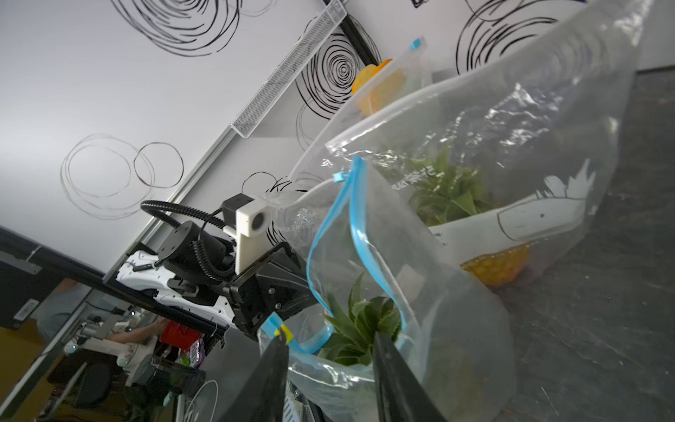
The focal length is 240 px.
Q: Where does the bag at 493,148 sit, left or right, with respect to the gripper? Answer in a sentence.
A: To center on the bag at 493,148, the arm must translate right.
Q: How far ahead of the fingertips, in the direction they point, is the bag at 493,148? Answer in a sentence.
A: Along where the gripper points, the separation between its tips and the bag at 493,148 is 159 mm.
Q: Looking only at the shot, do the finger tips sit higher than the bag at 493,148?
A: No.
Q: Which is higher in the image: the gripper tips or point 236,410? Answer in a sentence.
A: In the image, the gripper tips appear higher than point 236,410.
